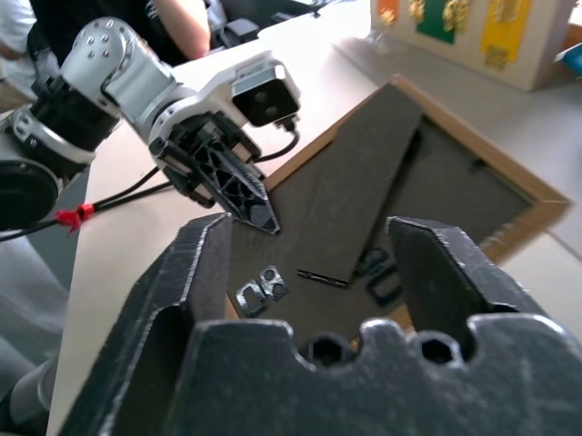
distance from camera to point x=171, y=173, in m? 0.255 m.
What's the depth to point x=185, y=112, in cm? Roughly 24.1 cm from the viewpoint.
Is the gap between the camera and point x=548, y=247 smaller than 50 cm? yes
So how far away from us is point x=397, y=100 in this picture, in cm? Somewhere near 22.5 cm.
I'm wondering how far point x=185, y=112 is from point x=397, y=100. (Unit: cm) My estimate is 13.9 cm.
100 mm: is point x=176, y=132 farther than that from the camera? yes
